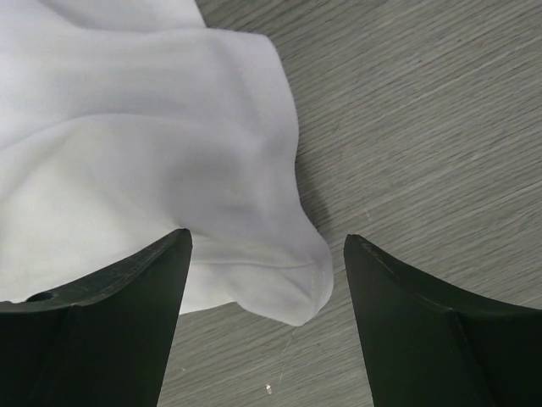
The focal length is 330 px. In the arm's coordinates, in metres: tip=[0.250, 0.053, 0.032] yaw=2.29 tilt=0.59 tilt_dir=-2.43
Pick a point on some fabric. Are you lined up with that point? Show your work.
Fabric: at (149, 122)
Going straight down, the gripper lands at: (266, 240)
Offset right in the picture ≈ -0.050 m
Offset up in the picture ≈ 0.053 m
Picture right, in the arm's axes = (cos(yaw), sin(yaw)) = (cos(2.29), sin(2.29)) = (-0.659, 0.752)
Picture up, in the arm's axes = (-sin(yaw), cos(yaw)) = (-0.752, -0.659)
Move = offset right × picture right + offset up × picture up = -0.050 × (-0.659, 0.752) + 0.053 × (-0.752, -0.659) = (-0.007, -0.073) m
New position = tip + move = (0.250, 0.053) + (-0.007, -0.073) = (0.243, -0.020) m
Distance to move = √((-0.007)² + (-0.073)²) = 0.073 m
Lined up (within 0.02 m)? 0.073 ≥ 0.02, so no
